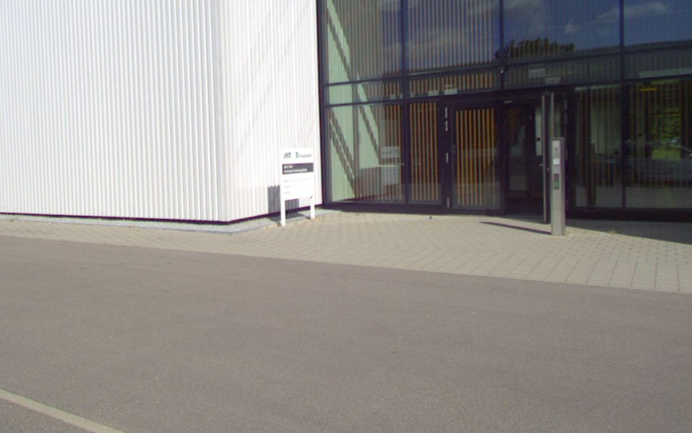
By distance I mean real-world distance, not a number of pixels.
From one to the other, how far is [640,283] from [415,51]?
8061mm

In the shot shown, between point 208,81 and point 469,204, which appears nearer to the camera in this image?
point 208,81

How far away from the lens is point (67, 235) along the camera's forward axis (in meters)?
11.1

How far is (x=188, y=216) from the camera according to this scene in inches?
462

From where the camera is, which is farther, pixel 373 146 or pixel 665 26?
pixel 373 146

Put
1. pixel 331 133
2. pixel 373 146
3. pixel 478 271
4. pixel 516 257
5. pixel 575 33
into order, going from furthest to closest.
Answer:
1. pixel 373 146
2. pixel 331 133
3. pixel 575 33
4. pixel 516 257
5. pixel 478 271

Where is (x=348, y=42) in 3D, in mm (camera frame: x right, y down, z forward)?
(43, -4579, 16052)

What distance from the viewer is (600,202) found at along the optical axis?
1215 centimetres

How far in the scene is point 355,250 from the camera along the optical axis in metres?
8.84

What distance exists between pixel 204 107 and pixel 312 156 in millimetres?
2532

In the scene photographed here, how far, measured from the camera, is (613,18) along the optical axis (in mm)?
11656

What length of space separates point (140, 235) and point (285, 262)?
4.00 meters

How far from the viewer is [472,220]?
1231 centimetres

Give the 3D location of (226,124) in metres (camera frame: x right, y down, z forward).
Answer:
(-2.29, -1.70, 11.14)

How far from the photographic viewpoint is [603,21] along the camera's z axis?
38.6ft

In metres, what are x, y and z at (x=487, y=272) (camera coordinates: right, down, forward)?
(1.59, 0.61, 7.28)

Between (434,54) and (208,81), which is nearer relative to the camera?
(208,81)

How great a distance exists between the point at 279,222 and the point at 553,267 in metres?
5.98

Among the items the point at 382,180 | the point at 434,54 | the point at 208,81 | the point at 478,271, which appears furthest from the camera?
the point at 382,180

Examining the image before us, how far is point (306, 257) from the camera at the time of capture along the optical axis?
8400mm

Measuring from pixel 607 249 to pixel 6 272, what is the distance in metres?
8.26

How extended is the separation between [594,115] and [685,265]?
523cm

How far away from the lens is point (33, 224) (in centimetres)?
1308
